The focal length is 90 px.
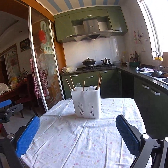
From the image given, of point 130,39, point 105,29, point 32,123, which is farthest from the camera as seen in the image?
point 105,29

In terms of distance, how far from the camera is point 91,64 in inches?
85.97

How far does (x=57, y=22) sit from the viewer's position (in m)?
1.937

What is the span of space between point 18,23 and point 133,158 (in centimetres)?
321.2

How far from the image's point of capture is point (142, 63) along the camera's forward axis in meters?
1.671

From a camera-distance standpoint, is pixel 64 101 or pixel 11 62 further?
pixel 11 62

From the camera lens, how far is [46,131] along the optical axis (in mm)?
393

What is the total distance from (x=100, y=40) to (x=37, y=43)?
5.474 ft

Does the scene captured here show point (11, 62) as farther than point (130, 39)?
Yes

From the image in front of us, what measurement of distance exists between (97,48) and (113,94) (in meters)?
1.276

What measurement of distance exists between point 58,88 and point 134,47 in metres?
1.991

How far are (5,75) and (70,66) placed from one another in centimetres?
339.3

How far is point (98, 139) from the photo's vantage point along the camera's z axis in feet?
1.051

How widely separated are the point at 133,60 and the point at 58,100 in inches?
72.04

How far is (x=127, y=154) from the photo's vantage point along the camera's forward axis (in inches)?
8.61

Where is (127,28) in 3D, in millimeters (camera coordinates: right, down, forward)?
(1109, -1409, 1849)

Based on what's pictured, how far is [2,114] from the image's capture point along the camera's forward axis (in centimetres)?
14.1

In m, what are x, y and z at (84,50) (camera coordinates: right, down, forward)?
(0.019, -0.923, 2.451)

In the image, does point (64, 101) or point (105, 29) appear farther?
point (105, 29)

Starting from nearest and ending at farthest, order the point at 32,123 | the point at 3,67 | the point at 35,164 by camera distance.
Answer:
1. the point at 32,123
2. the point at 35,164
3. the point at 3,67

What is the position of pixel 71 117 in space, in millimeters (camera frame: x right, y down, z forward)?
(-69, 189, 502)

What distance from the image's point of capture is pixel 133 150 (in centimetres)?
6.4

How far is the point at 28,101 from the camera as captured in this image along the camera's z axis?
5.752 feet
